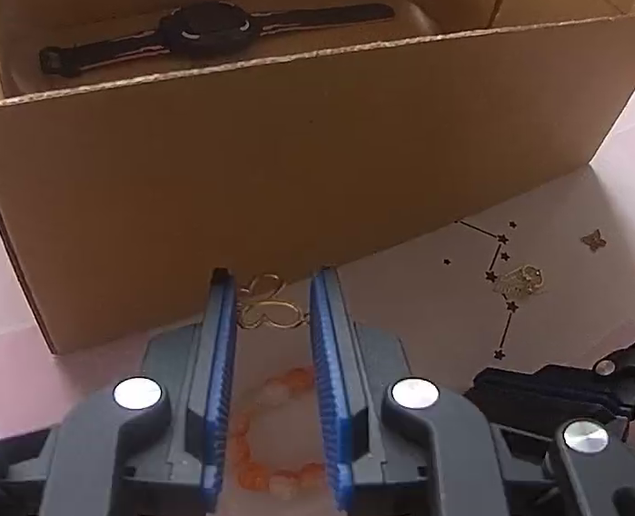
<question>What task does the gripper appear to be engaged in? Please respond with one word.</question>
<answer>Grasping</answer>
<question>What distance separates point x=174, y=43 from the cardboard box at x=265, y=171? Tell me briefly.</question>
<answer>Best guess: 0.182 meters.</answer>
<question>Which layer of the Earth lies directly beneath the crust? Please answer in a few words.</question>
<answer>The mantle</answer>
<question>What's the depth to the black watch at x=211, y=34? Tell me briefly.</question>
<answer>Looks like 0.299 meters.</answer>
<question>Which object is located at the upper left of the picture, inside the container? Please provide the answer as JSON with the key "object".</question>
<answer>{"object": "black watch"}</answer>
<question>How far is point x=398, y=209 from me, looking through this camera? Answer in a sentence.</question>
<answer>It's about 0.222 meters away.</answer>
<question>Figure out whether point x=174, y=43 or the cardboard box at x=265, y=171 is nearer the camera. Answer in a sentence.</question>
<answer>It looks like the cardboard box at x=265, y=171 is nearer.</answer>
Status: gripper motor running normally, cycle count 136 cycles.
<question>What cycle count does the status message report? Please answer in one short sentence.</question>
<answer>The reported cycle count is 136 cycles.</answer>
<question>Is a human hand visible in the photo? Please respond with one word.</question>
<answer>No</answer>
